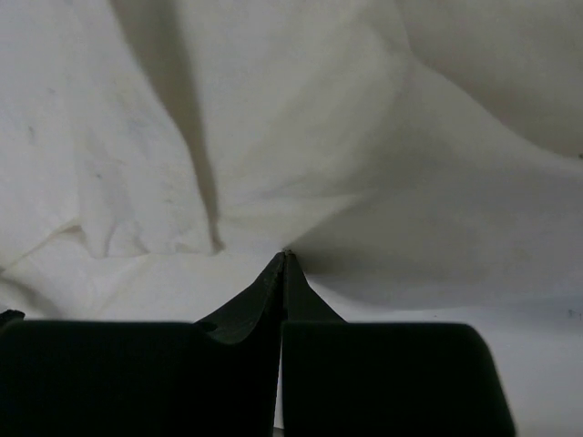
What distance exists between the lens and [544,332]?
12.3 cm

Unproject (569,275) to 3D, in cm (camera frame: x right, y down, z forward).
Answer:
(8.2, 1.8, 10.7)

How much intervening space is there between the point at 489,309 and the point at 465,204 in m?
0.045

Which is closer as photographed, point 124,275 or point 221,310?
point 221,310

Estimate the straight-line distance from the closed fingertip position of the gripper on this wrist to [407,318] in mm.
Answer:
56

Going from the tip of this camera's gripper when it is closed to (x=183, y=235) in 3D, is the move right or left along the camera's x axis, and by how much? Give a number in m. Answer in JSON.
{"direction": "left", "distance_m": 0.052}

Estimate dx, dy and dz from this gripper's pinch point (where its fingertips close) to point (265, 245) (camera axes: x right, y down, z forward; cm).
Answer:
(-1.0, -0.6, 1.4)

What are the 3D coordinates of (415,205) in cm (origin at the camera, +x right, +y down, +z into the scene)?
(3.8, -0.3, 11.7)

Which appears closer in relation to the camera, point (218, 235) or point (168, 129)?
point (168, 129)

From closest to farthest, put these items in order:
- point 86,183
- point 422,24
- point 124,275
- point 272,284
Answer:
point 422,24 → point 272,284 → point 86,183 → point 124,275

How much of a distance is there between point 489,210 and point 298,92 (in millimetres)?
69

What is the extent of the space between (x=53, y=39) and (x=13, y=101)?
0.221 feet

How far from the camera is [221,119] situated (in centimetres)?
13.3

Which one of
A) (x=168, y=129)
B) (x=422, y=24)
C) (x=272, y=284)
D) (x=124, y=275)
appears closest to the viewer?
(x=422, y=24)

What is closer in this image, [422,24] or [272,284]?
[422,24]

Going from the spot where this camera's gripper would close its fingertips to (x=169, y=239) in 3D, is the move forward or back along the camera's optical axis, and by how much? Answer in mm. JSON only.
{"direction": "forward", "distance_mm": 34}

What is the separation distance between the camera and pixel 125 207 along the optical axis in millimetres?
176

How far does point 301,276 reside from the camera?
0.392 ft

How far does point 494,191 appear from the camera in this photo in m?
0.103

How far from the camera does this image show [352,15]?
9.3 cm

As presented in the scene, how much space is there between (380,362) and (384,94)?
8.6 cm

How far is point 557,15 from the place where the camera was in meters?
0.076

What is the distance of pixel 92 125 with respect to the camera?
15.1cm

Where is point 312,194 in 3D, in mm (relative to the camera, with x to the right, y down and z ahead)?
(5, -8, 134)

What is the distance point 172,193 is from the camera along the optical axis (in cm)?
16.1

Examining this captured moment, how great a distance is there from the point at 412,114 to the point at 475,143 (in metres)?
0.019

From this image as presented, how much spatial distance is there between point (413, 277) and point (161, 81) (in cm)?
11.6
